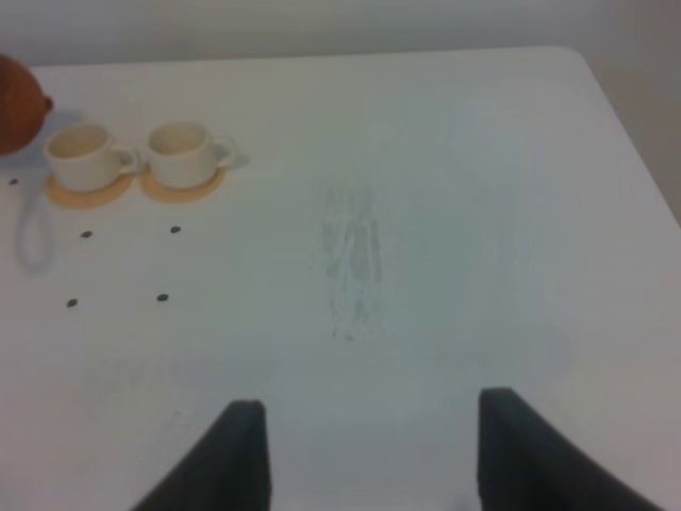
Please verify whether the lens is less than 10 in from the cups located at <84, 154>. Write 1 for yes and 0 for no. 0
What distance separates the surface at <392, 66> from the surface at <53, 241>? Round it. The distance is about 13 in.
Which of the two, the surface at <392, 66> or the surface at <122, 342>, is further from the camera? The surface at <392, 66> lies farther out.
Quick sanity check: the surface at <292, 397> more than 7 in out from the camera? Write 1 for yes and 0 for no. 1
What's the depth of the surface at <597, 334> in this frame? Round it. Roughly 14 in.
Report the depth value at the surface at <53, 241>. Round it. The depth is 17 in.
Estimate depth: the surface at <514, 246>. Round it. It's roughly 16 in from the lens.
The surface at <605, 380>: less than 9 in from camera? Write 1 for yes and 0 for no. 0
